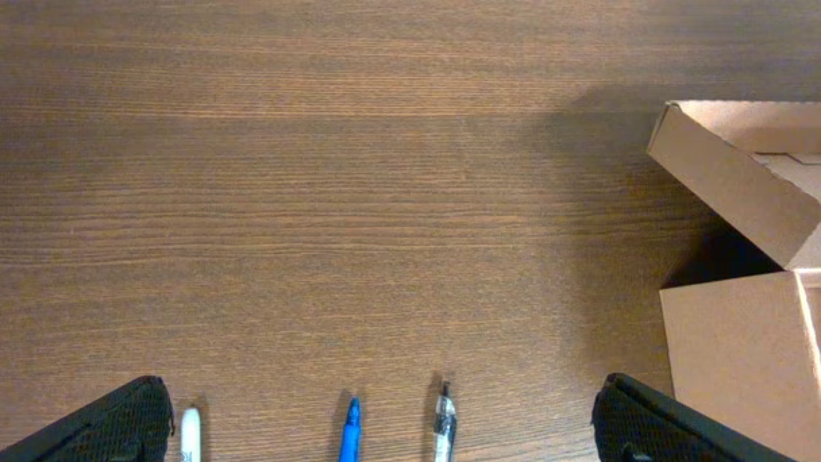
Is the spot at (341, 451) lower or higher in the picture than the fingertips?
Lower.
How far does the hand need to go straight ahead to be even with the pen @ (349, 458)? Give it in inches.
4.6 inches.
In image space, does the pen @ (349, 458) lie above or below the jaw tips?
Below.
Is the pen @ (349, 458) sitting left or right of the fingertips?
Left.
